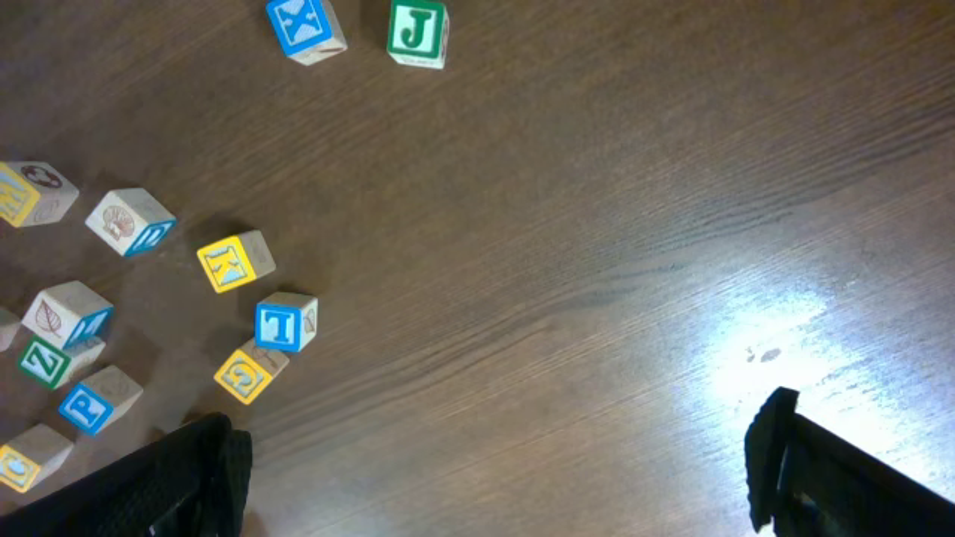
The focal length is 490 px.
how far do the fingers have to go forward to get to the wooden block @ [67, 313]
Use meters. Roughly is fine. 0.20 meters.
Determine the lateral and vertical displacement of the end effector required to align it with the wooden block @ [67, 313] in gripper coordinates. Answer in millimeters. 272 millimeters to the left, 90 millimeters down.
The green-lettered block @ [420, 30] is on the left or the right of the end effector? Left.
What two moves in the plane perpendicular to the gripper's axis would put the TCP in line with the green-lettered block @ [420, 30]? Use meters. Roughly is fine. 0.03 meters to the left, 0.08 meters up.
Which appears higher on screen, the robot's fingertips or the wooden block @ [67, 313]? The wooden block @ [67, 313].
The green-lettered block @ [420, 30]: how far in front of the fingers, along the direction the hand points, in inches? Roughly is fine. 9 inches.
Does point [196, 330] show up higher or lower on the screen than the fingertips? Higher.
